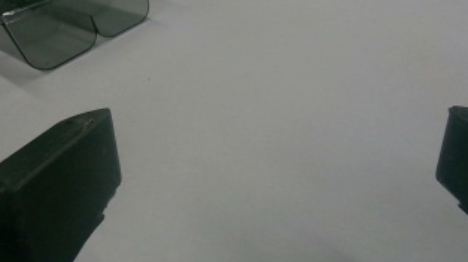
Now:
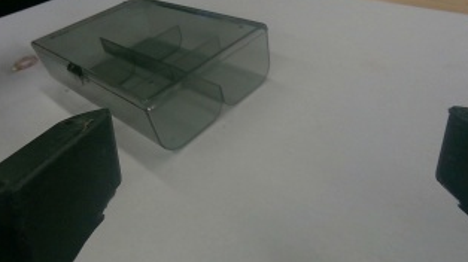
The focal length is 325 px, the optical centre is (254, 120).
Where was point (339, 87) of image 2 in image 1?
[268, 39]
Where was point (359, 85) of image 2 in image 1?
[289, 37]
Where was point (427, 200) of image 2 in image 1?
[341, 130]
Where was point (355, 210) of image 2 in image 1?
[271, 143]
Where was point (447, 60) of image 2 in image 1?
[374, 14]
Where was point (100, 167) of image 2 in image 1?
on the gripper
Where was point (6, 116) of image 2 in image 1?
out of view
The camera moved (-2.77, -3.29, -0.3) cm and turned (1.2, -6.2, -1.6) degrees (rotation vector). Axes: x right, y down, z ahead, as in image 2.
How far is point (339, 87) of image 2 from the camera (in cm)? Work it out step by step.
Match in image 1: (268, 39)
Lens distortion: small
Without the rotation = (268, 39) rotated by (-1.2, 6.2, 1.6) degrees = (306, 46)
Shift in y = 46 - 87 = -41 px
Pixels from centre = 46 - 120 = -74 px
Depth = (focal length × move down - pixels from centre × move ahead) / shift = (325 × (-3.29) - (-74) × (-0.3)) / (-41) = (-1069.25 - 22.2) / (-41) = -1091.45 / (-41) = 26.6 cm
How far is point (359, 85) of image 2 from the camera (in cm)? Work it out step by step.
Match in image 1: (289, 37)
Lens distortion: small
Without the rotation = (289, 37) rotated by (-1.2, 6.2, 1.6) degrees = (327, 44)
Shift in y = 44 - 85 = -41 px
Pixels from centre = 44 - 120 = -76 px
Depth = (focal length × move down - pixels from centre × move ahead) / shift = (325 × (-3.29) - (-76) × (-0.3)) / (-41) = (-1069.25 - 22.8) / (-41) = -1092.05 / (-41) = 26.6 cm
